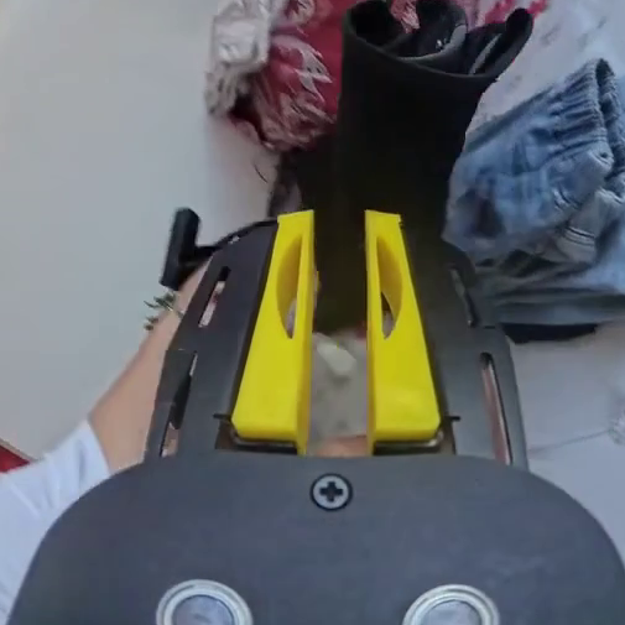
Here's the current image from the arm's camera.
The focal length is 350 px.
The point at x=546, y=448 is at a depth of 28.5 centimetres.
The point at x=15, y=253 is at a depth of 96.6 centimetres.
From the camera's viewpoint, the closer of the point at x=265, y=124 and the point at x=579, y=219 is the point at x=579, y=219.
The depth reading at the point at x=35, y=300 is 99.2 centimetres.
